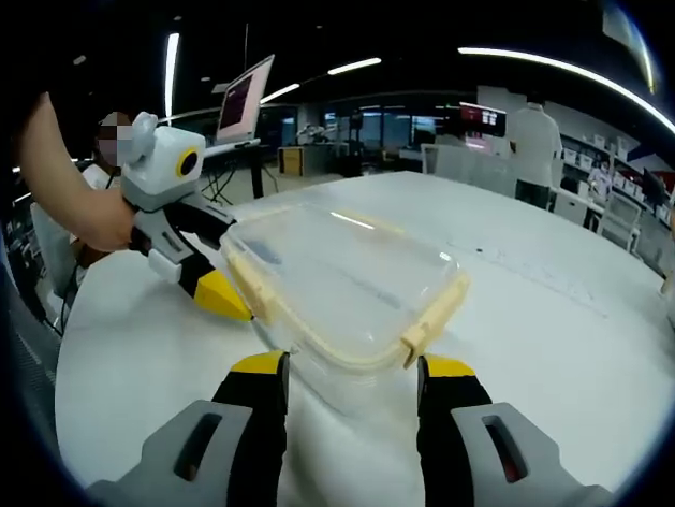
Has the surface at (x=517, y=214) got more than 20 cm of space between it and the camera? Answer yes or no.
Yes.
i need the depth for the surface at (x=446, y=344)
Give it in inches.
6.2 in.
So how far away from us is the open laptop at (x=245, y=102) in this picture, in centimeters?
50.2 cm.
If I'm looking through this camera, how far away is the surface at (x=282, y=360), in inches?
3.7 in.
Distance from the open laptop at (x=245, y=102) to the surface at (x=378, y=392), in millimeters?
699 mm.
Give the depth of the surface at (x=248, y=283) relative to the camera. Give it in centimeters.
11.9 cm.
